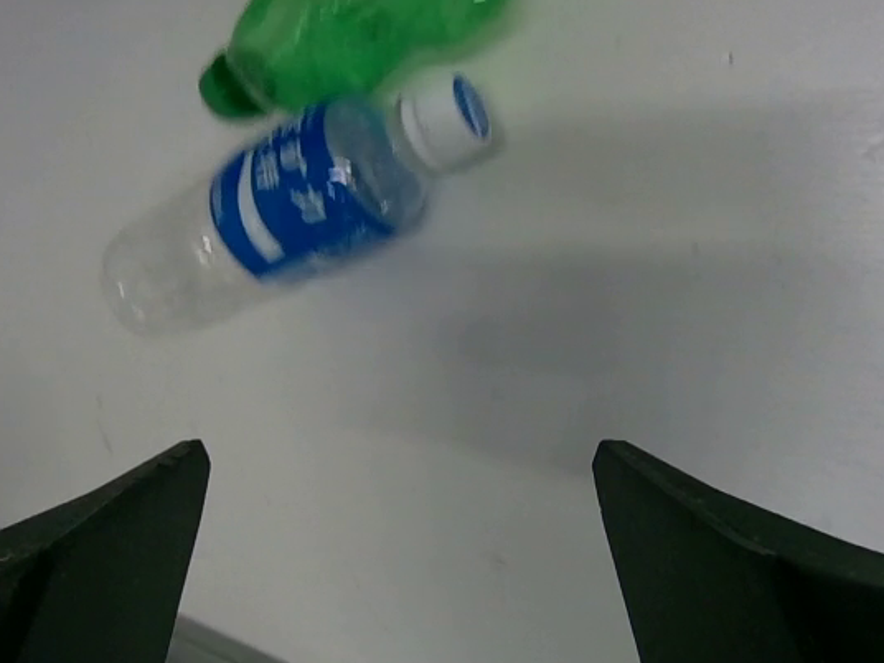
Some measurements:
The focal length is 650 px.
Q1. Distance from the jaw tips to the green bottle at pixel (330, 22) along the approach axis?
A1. 182 mm.

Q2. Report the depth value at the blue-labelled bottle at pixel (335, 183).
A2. 244 mm.

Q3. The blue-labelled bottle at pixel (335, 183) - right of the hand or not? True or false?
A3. False.

